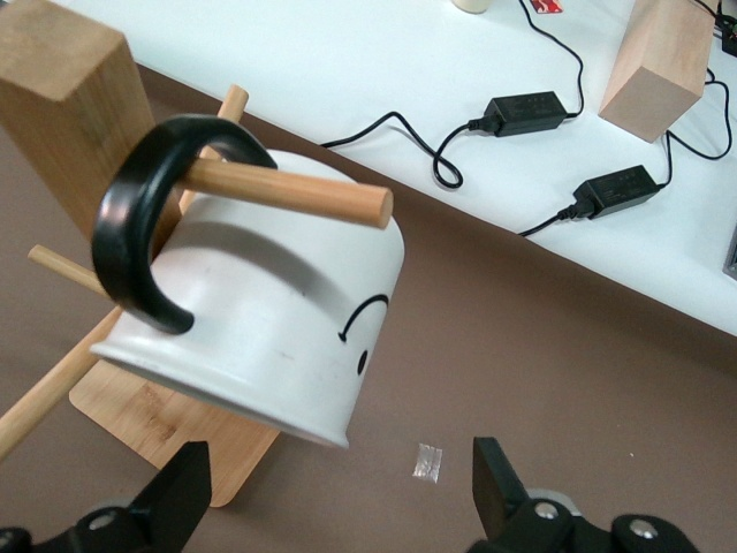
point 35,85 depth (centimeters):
9.6
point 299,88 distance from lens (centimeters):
57.4
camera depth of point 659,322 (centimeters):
52.6
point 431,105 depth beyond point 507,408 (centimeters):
16.8
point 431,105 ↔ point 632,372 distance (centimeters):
41.8
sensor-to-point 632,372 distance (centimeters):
49.0
